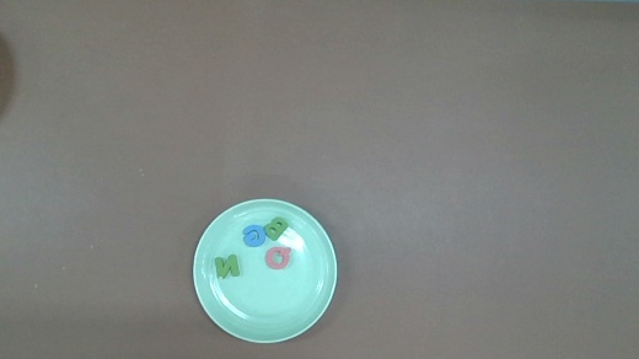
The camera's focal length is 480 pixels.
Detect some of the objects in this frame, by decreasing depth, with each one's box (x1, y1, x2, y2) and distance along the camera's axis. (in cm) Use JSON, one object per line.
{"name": "mint green plate", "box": [193, 199, 337, 343], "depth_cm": 67.5}
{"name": "blue letter", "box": [243, 225, 265, 247], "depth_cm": 67.5}
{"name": "pink letter", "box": [265, 247, 291, 269], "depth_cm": 67.4}
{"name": "green letter", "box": [215, 254, 240, 279], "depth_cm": 67.4}
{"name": "green letter", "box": [264, 218, 289, 241], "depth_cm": 67.3}

